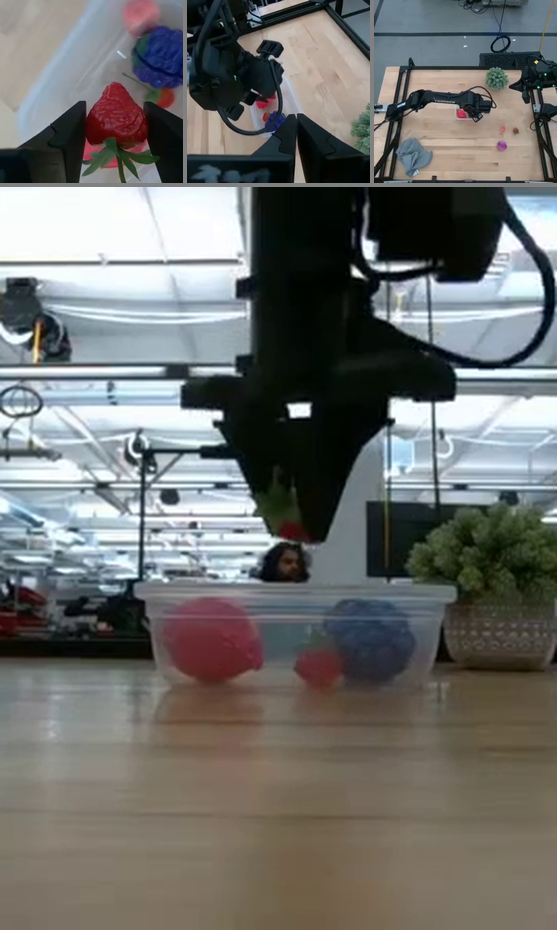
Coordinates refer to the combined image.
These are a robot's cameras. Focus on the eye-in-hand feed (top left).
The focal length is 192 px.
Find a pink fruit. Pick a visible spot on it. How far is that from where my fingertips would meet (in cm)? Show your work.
Where the fingertips would meet: pixel (117, 111), depth ≈ 11.0 cm
Pink fruit: pixel (140, 13), depth ≈ 15.0 cm
Ahead = object depth - fingertip depth = 15.0 - 11.0 = 4.0 cm
Right of the fingertips ≈ 2.1 cm
Down from the fingertips ≈ -7.0 cm
Distance = √(ahead² + right² + down²) = √(4.0² + 2.1² + (-7.0)²) = 8.3 cm
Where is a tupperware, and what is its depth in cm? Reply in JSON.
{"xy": [87, 59], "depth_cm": 19.2}
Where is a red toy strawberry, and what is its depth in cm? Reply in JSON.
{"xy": [115, 112], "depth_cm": 8.9}
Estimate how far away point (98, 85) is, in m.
0.196
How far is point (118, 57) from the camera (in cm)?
18.6
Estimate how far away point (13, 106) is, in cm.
22.5
